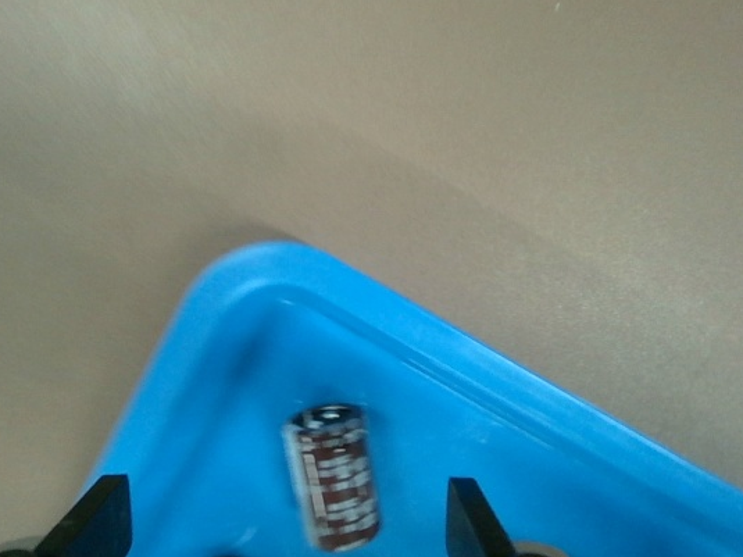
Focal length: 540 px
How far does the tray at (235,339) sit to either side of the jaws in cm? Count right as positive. -2.2
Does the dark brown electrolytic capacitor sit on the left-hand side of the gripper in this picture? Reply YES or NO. NO
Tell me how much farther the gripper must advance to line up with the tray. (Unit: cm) 3.8
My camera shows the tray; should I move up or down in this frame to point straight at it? up
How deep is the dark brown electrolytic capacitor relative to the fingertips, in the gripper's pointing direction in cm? 2.1
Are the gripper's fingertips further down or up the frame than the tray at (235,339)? down
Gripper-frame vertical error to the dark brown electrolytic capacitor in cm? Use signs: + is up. 0.1
